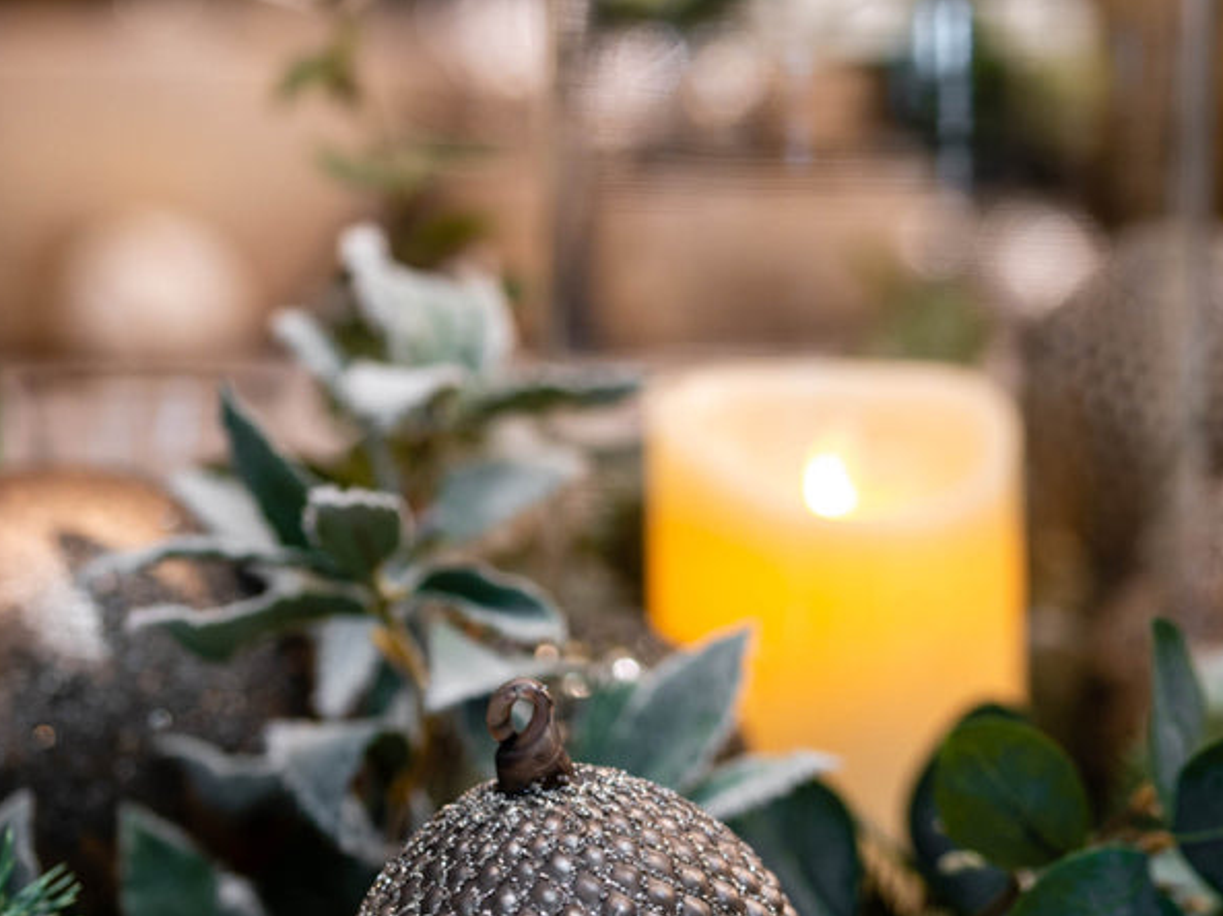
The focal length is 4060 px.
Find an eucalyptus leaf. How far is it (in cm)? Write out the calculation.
Position in the image: (244, 619)
Edge pixels: (128, 628), (361, 601)
Apparent span = sqrt((361 - 128)^2 + (628 - 601)^2) = 235 px
Actual span ≈ 4.5 cm
Depth = focal length * actual span / apparent span = 4060 * 4.5 / 235 = 77.7 cm
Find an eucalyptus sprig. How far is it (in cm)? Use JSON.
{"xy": [1158, 846], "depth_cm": 73.9}
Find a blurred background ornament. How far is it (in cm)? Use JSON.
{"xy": [1141, 360], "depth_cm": 100.2}
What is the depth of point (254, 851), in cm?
83.0
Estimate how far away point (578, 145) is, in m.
0.994
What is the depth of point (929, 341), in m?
1.034
